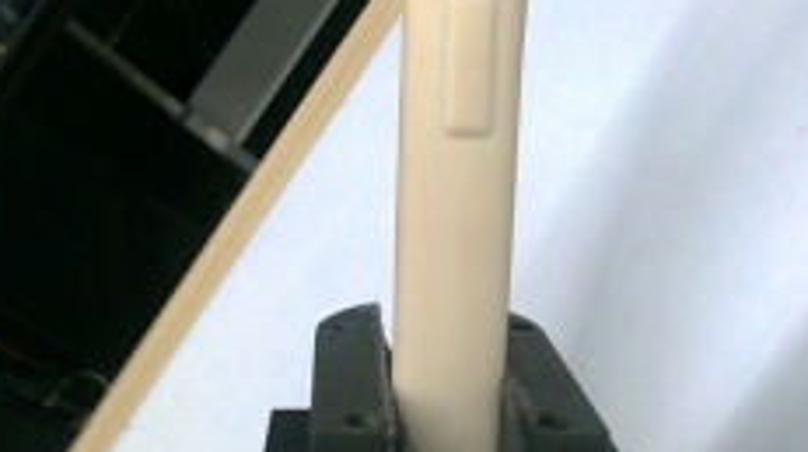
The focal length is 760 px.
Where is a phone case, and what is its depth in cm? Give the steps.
Location: (459, 218)
Endpoints: (393, 318), (505, 324)
Size in the image = √((505 − 393)² + (324 − 318)²) = 112 px
Physical size ≈ 1.3 cm
Depth = focal length × physical size / size in the image = 760 × 1.3 / 112 = 8.8 cm
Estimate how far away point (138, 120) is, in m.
1.52
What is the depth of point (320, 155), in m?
0.39
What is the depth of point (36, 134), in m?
1.23
